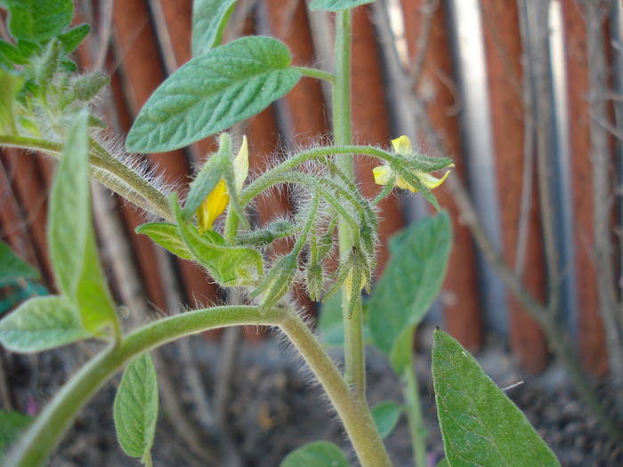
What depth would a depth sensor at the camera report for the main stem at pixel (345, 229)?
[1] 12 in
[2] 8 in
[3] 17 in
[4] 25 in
1

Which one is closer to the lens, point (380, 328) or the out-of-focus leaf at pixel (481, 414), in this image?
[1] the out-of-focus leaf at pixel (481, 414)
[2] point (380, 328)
1

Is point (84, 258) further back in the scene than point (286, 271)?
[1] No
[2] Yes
1

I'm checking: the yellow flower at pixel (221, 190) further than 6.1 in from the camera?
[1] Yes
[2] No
1

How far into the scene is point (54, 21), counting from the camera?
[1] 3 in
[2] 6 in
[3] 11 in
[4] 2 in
3

